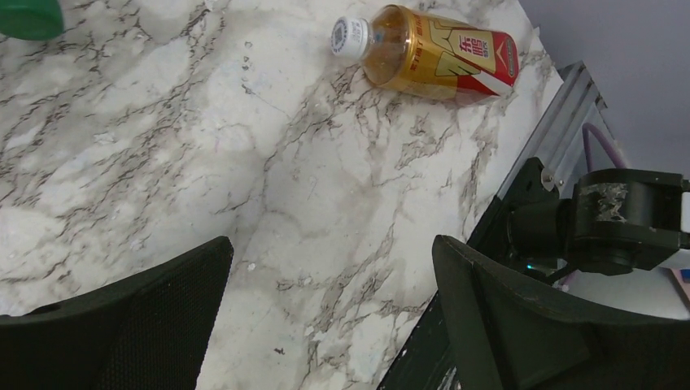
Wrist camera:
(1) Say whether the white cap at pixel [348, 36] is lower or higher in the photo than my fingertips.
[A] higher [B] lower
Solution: A
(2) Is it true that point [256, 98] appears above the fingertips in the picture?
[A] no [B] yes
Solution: B
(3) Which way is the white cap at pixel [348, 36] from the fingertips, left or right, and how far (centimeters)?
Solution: Right by 0.9 centimetres.
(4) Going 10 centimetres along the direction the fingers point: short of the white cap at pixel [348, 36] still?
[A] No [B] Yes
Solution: B
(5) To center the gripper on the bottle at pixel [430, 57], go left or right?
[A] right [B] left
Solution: A
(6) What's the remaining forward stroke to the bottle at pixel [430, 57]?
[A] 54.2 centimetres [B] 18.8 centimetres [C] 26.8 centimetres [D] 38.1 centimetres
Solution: B
